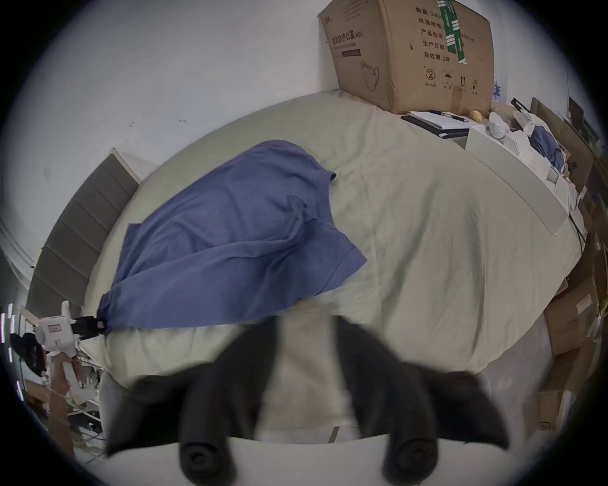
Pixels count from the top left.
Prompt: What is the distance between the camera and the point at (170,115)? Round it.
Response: Roughly 68 cm

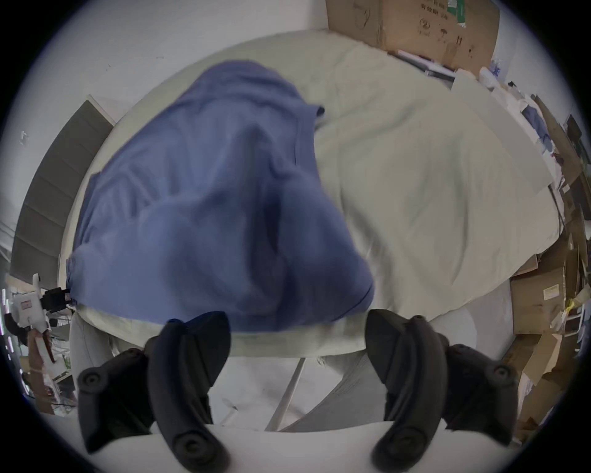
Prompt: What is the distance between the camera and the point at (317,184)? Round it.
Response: Roughly 14 cm

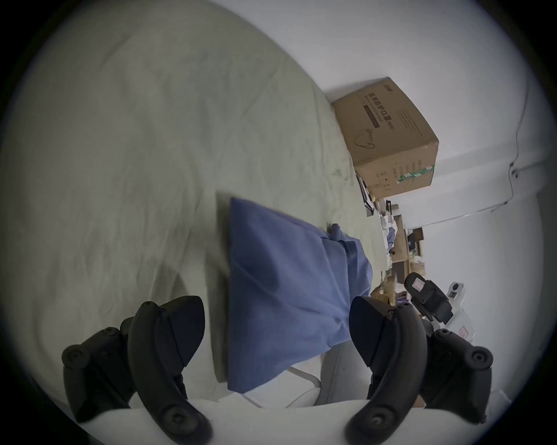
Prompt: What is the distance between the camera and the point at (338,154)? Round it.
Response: Roughly 53 cm

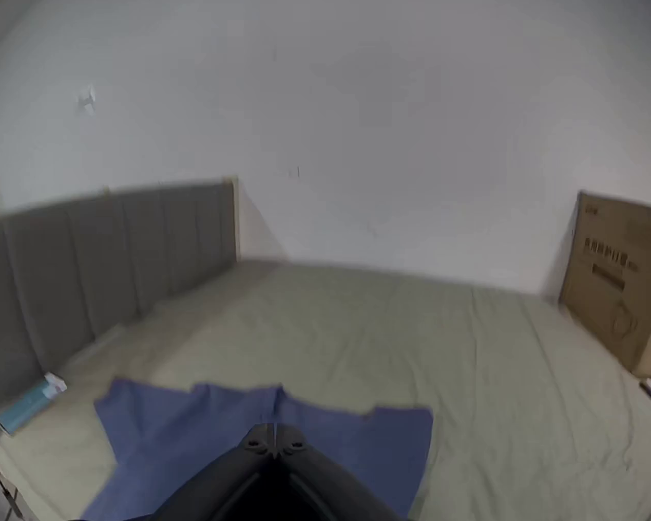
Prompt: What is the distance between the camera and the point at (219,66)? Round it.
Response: Roughly 109 cm

